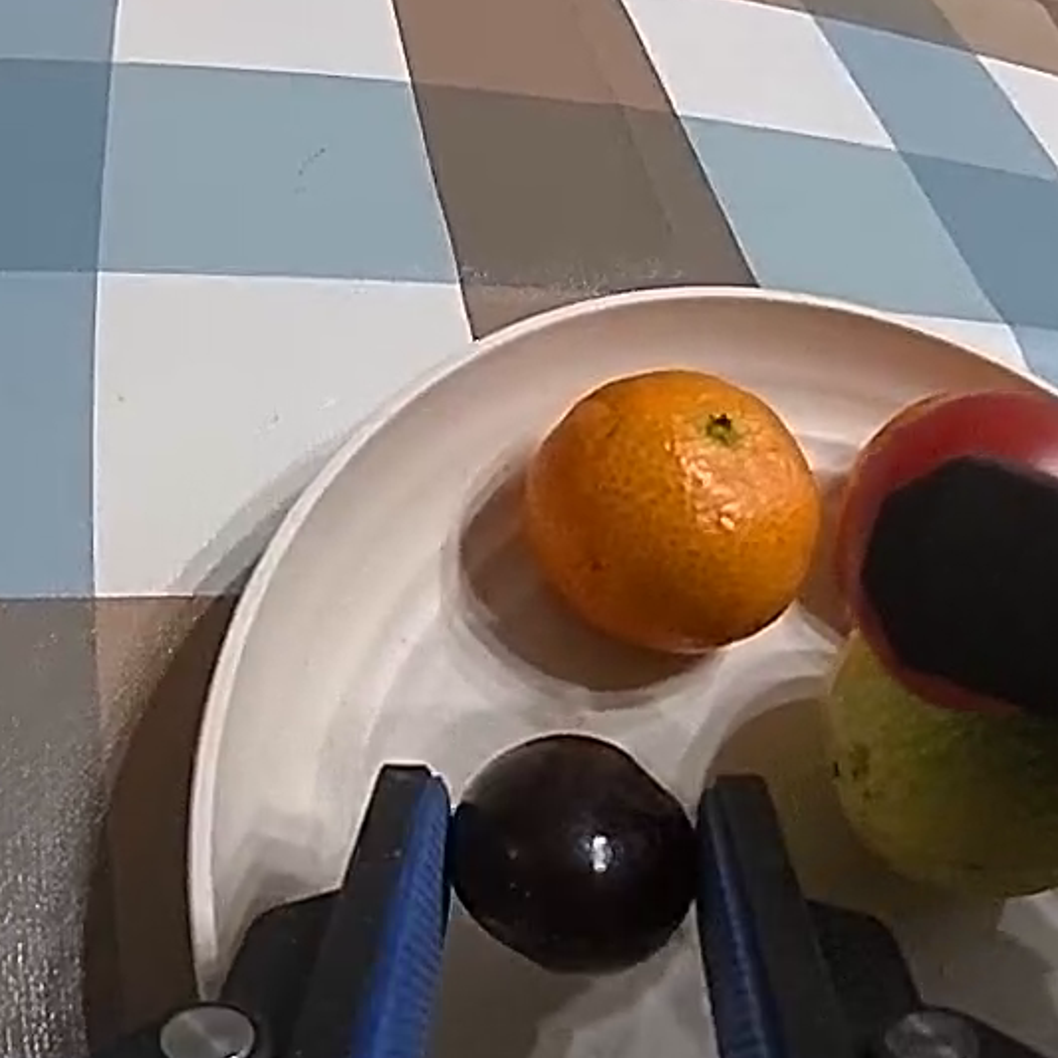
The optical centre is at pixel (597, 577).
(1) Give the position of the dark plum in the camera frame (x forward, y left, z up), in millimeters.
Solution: (116, 0, -36)
